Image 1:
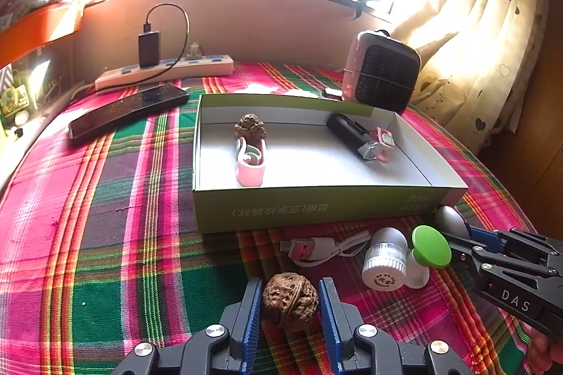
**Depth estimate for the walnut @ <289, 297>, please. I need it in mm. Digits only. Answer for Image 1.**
104

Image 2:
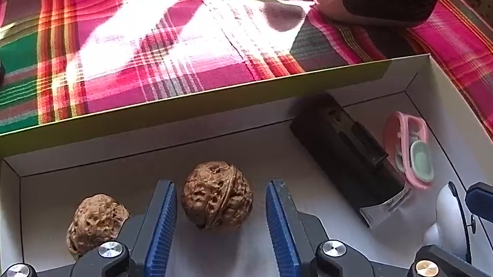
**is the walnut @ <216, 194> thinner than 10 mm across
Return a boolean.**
false

